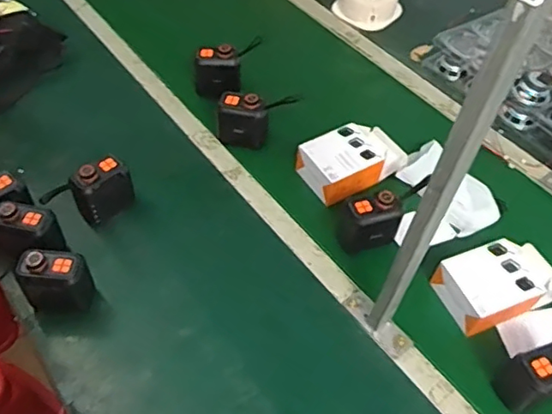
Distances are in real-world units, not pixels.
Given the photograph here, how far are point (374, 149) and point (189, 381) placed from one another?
0.497 meters

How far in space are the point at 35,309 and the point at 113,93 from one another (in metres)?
0.506

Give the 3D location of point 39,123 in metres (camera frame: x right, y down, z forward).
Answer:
(-0.473, -0.167, 1.099)

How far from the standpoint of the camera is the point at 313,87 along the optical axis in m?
1.527

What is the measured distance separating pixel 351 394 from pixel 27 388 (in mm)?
738

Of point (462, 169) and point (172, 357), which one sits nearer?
point (462, 169)

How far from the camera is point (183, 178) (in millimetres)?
1000

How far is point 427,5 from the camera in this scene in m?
1.483

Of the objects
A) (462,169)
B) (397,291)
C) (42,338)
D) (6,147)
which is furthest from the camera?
(6,147)

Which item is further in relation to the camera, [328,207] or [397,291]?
[328,207]

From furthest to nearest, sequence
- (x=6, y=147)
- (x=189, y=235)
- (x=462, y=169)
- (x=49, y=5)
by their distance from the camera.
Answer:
(x=49, y=5) → (x=6, y=147) → (x=189, y=235) → (x=462, y=169)

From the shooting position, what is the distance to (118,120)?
1107 mm

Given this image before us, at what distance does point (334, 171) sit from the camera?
930mm

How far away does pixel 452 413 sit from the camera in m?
0.740

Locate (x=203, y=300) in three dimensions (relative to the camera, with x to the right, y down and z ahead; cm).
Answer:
(-10.8, 13.9, 82.5)

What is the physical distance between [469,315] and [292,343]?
252 millimetres

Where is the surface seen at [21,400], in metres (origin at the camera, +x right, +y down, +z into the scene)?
(-0.523, 0.398, 1.118)

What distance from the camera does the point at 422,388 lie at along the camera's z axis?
29.86 inches

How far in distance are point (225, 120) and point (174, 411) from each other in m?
0.514

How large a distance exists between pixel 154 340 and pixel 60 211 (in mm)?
254

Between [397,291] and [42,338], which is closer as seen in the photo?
[397,291]

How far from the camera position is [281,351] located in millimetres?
781

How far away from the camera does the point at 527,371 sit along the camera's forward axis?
2.341 feet
